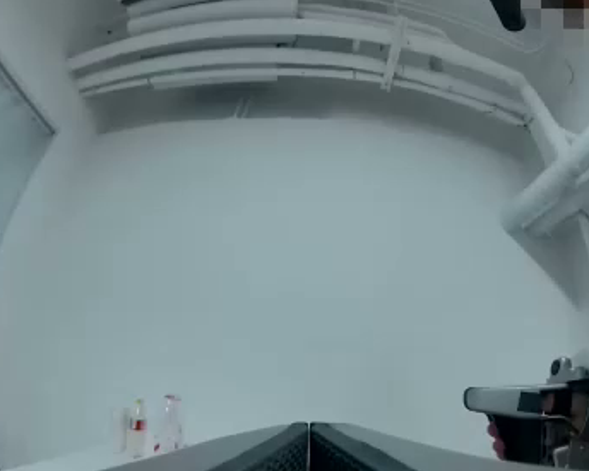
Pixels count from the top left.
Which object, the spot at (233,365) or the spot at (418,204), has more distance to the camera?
the spot at (418,204)
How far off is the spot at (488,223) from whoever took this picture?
130.6 cm
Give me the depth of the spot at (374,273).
115.8 cm
